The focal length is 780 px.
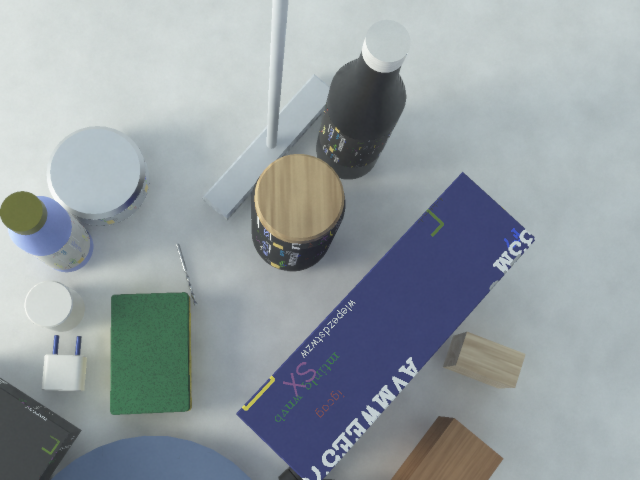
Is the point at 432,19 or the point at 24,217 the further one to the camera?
the point at 432,19

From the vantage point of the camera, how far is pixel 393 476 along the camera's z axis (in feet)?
2.231

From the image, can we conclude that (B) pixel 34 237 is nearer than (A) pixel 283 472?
Yes

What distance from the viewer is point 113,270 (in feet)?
2.285

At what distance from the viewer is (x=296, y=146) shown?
73.3cm

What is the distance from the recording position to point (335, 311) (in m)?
0.421

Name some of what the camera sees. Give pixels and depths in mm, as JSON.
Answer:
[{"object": "block", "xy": [484, 360], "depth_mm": 659}, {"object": "sponge", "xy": [150, 353], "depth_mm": 660}]

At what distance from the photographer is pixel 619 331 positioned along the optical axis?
2.373 ft

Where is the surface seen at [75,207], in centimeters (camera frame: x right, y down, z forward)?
(-21.1, -2.8, 66.9)

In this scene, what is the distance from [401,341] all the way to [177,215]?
347 mm

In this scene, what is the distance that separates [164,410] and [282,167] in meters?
0.232

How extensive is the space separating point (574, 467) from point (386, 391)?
0.361m

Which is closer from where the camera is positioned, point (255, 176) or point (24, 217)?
point (24, 217)

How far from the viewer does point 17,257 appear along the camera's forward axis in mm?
692

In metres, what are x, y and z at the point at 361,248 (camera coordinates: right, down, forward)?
(0.038, 0.008, 0.719)

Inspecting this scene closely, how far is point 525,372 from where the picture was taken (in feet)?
2.325

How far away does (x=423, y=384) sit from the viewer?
2.293ft

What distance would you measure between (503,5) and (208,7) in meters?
0.293
